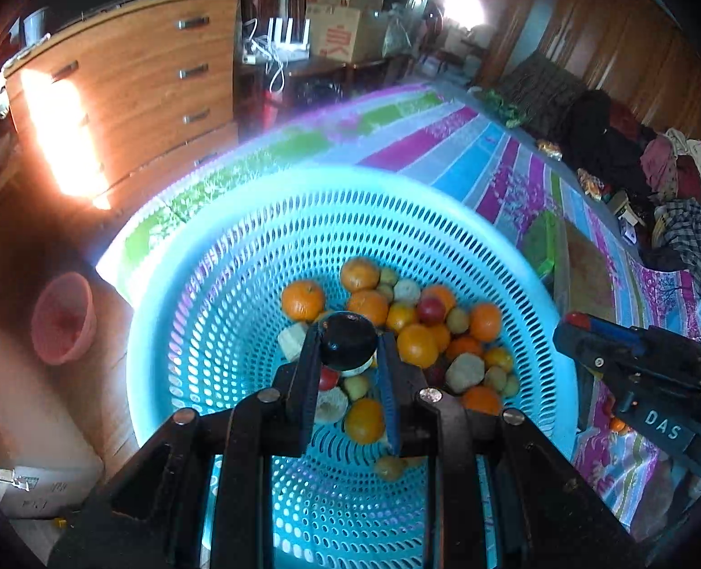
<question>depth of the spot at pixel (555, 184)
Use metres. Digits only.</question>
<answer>0.691</answer>
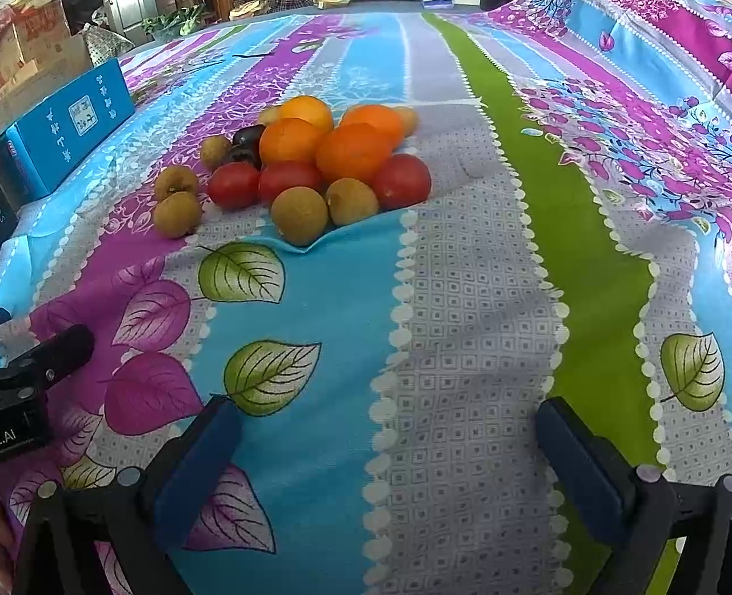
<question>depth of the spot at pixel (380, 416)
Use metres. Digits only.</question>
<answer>0.101</answer>
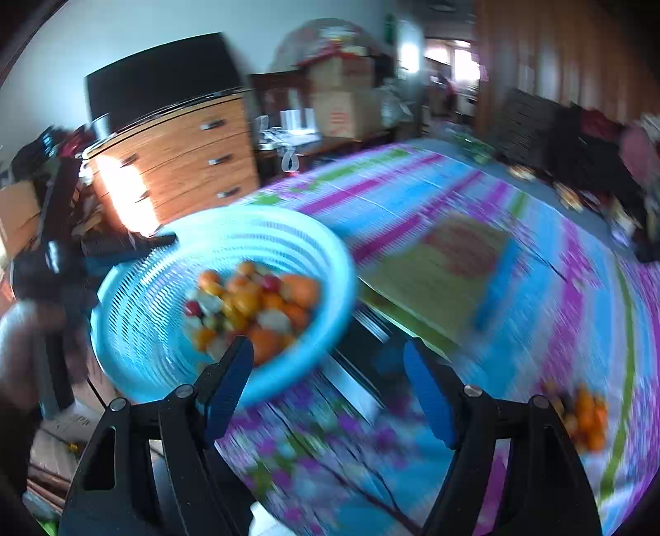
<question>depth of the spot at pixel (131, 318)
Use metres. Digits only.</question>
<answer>0.280</answer>
